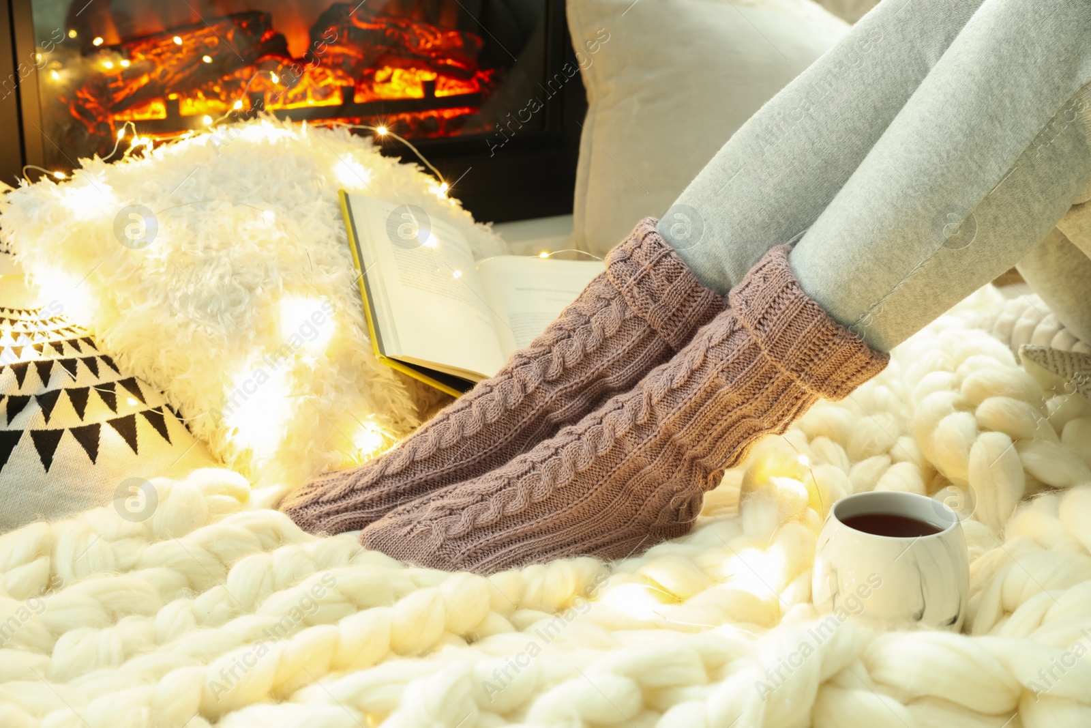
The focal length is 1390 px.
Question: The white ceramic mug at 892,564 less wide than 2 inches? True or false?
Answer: False

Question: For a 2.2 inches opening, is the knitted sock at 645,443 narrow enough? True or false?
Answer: False

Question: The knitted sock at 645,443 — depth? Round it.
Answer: I'd say 35 inches.

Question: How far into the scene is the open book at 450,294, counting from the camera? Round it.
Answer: Roughly 45 inches.

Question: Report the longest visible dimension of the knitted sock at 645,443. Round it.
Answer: I'd put the knitted sock at 645,443 at 13 inches.

